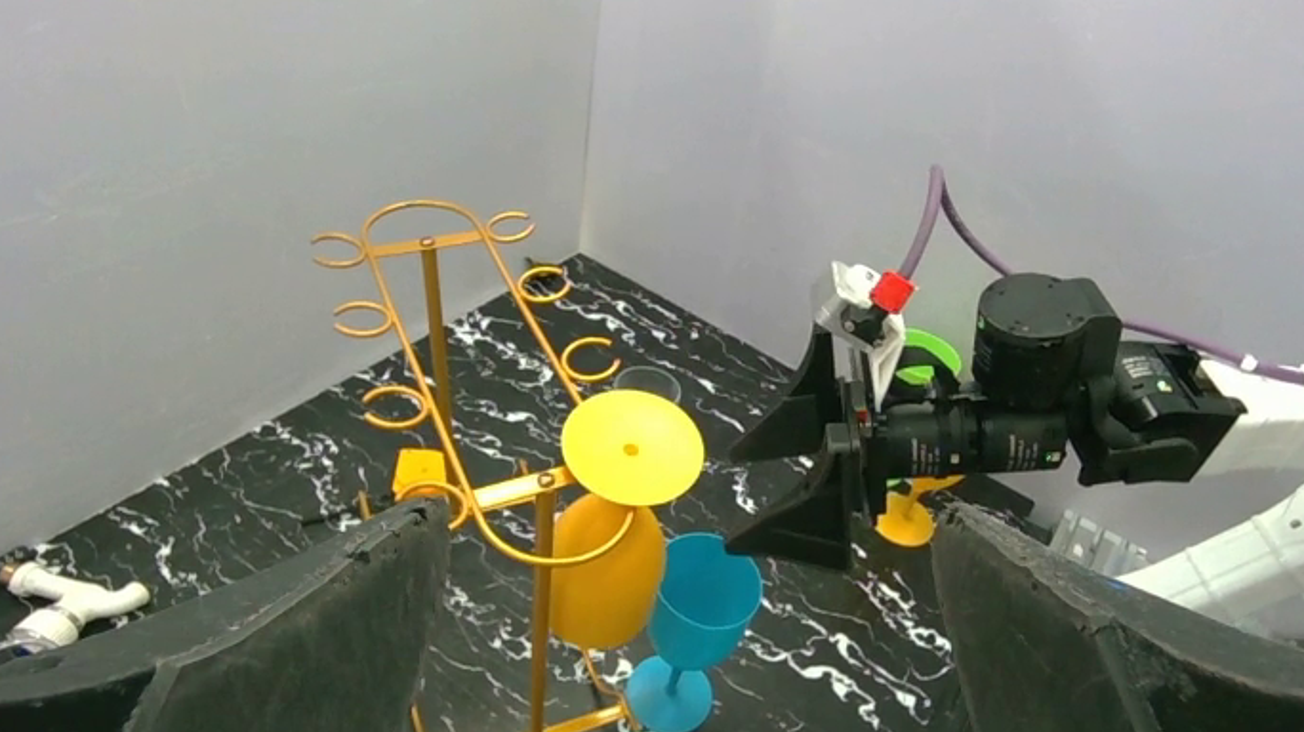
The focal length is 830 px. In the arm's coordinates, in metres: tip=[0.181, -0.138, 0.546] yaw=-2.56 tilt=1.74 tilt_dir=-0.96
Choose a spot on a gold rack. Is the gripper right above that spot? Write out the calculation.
Gold rack: at (532, 488)
Where the gripper would land: below the image
Offset right in the image: about -0.044 m
Offset up in the image: about 0.193 m
Image right, in the arm's axes = (cos(yaw), sin(yaw)) = (cos(-2.56), sin(-2.56)) = (-0.836, -0.549)
Image up, in the arm's axes = (-sin(yaw), cos(yaw)) = (0.549, -0.836)
Move = offset right * image right + offset up * image up = -0.044 * (-0.836, -0.549) + 0.193 * (0.549, -0.836) = (0.143, -0.137) m
New position = tip + move = (0.181, -0.138) + (0.143, -0.137) = (0.324, -0.275) m
Distance to move = sqrt(0.143^2 + (-0.137)^2) = 0.198 m
Lined up (within 0.02 m)? 0.198 >= 0.02, so no
